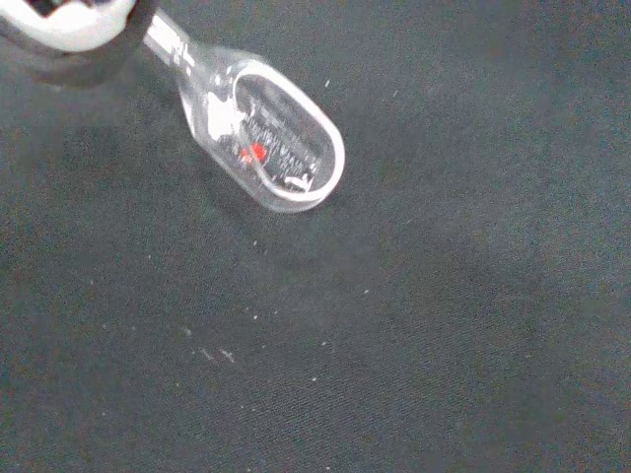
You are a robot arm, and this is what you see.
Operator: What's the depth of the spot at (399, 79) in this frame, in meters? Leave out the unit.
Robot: 0.25
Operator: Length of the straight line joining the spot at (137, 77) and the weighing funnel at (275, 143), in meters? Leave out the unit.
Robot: 0.06
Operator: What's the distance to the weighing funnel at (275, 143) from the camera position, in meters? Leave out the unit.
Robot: 0.21
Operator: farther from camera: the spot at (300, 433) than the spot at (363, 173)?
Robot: No
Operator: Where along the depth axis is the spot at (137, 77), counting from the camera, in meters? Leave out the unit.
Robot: 0.22
